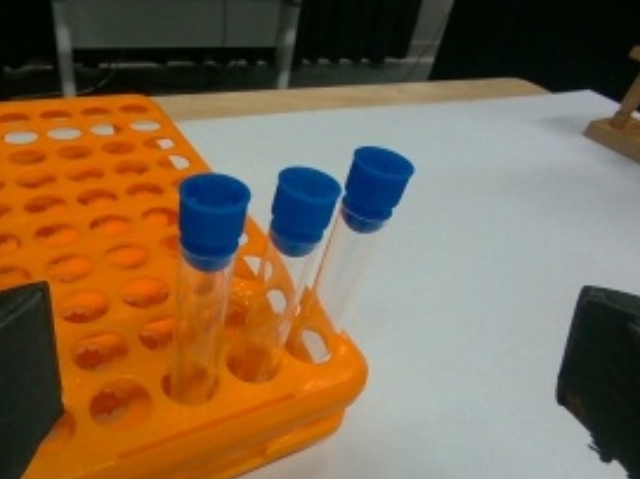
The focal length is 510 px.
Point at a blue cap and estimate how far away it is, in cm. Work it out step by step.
Position in the image: (213, 192)
Edge pixels: (214, 173), (214, 270)
Span in pixels = 270 - 173 = 97 px
Actual span ≈ 2.3 cm
Depth = focal length · actual span / span in pixels = 510 · 2.3 / 97 = 12.1 cm
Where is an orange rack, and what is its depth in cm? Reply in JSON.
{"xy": [62, 171], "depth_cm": 24.7}
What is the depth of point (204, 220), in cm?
11.2
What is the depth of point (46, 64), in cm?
193.0
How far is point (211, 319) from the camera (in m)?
0.14
